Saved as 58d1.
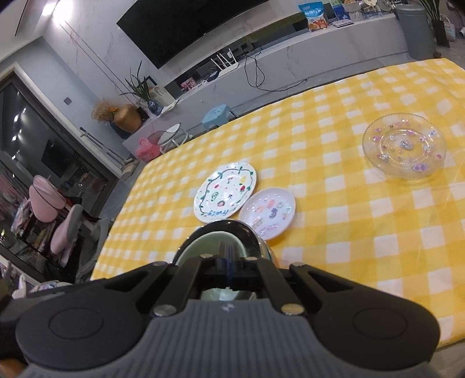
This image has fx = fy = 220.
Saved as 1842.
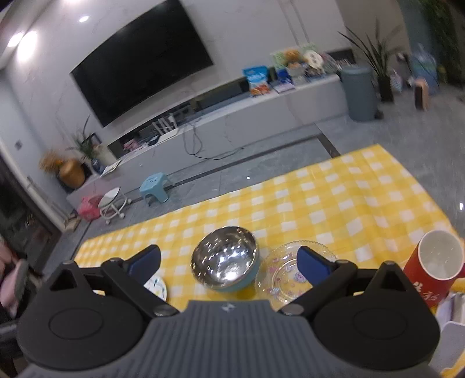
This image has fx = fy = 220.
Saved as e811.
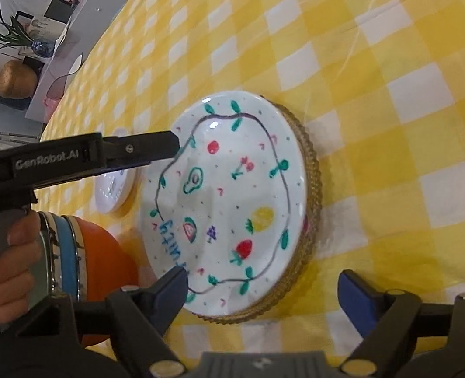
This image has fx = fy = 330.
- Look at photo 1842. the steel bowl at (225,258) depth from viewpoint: 40 cm
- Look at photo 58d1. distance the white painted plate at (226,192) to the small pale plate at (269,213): 12 cm
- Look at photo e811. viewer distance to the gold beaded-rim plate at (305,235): 17 cm
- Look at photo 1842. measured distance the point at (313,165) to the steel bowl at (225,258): 35 cm
